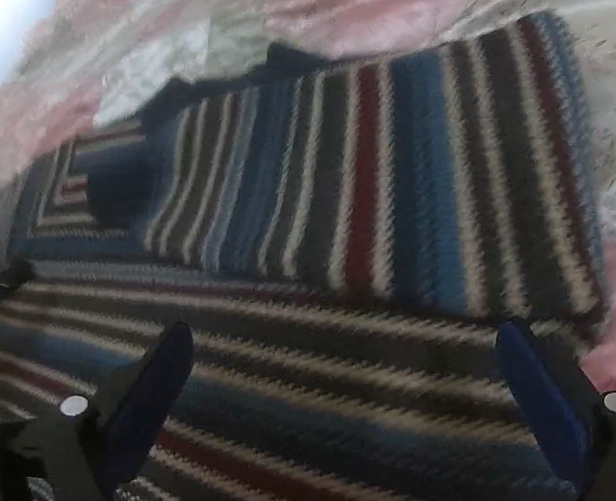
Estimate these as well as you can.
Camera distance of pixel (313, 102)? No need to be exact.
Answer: Around 10 inches
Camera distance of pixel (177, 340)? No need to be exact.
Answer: Around 4 inches
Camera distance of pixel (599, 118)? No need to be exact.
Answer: Around 6 inches
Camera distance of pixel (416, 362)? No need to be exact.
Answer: Around 7 inches
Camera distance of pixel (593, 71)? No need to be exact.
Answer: Around 7 inches
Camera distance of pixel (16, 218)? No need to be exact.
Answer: Around 15 inches
